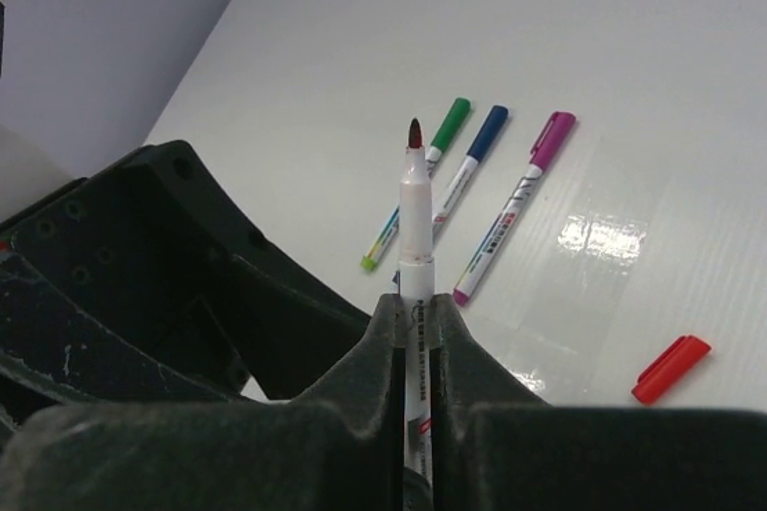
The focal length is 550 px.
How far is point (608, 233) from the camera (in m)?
0.309
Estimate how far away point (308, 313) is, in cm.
17.5
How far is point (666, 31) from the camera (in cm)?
34.3
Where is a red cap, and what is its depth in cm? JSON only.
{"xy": [683, 355], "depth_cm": 25.6}
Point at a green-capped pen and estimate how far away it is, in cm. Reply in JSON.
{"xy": [458, 112], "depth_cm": 39.4}
